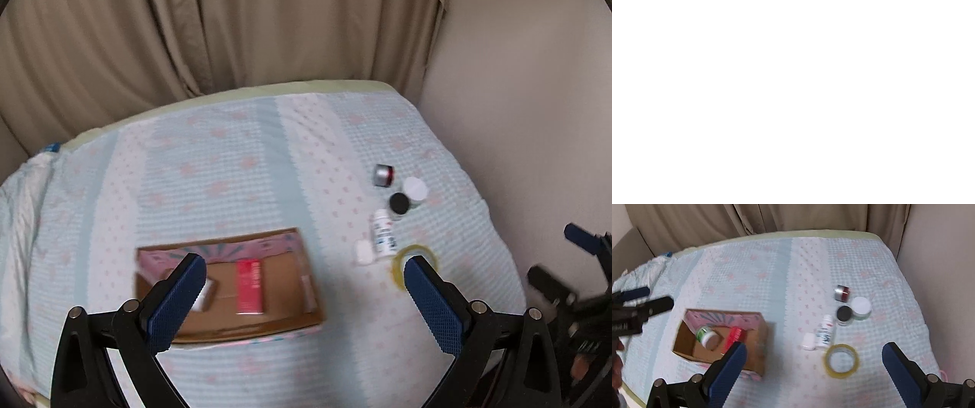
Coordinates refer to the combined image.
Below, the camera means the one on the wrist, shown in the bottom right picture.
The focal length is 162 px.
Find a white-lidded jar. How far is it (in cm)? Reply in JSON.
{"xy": [861, 307], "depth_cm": 50.4}
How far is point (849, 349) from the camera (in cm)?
43.4
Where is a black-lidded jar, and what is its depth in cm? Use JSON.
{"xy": [844, 315], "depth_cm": 49.0}
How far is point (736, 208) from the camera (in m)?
0.77
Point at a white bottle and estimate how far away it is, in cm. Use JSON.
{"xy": [825, 332], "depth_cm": 47.6}
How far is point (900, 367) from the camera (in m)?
0.08
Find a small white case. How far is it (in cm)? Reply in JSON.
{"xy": [808, 341], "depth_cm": 48.0}
